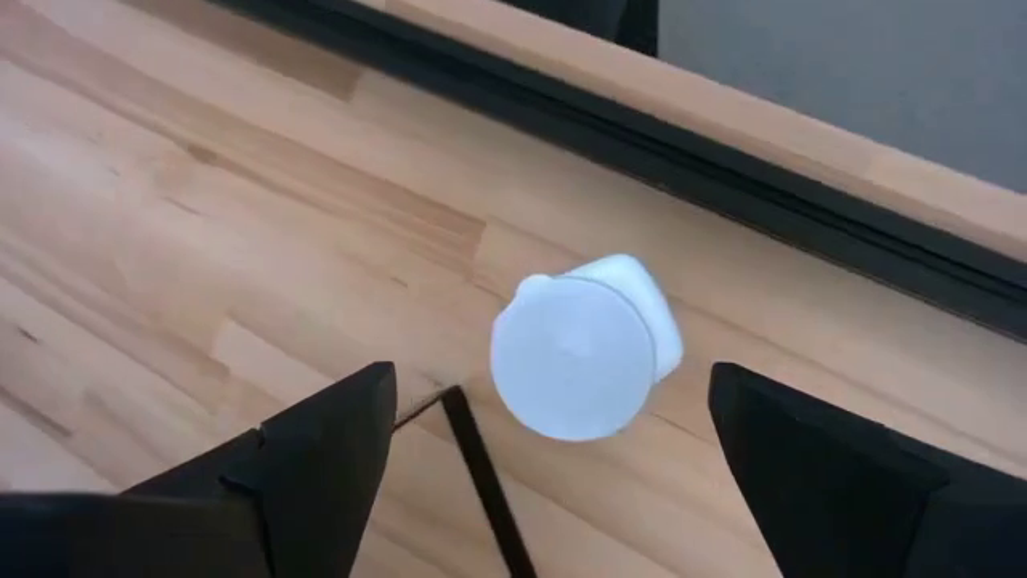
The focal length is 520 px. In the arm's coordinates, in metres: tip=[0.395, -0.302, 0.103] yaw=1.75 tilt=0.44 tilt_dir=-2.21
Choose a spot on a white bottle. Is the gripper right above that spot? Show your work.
White bottle: pixel (586, 336)
Spot straight below the gripper: (572, 368)
Error right in the image ≈ 0.003 m
Error up in the image ≈ 0.008 m
Image right, in the arm's axes = (cos(yaw), sin(yaw)) = (cos(1.75), sin(1.75)) = (-0.178, 0.984)
Image up, in the arm's axes = (-sin(yaw), cos(yaw)) = (-0.984, -0.178)
Move = error right × image right + error up × image up = 0.003 × (-0.178, 0.984) + 0.008 × (-0.984, -0.178) = (-0.008, 0.002) m
Goal = tip + move = (0.395, -0.302) + (-0.008, 0.002) = (0.387, -0.300) m
Length of the move = √((-0.008)² + 0.002²) = 0.008 m
Lined up (within 0.02 m)? 0.008 < 0.02, so yes
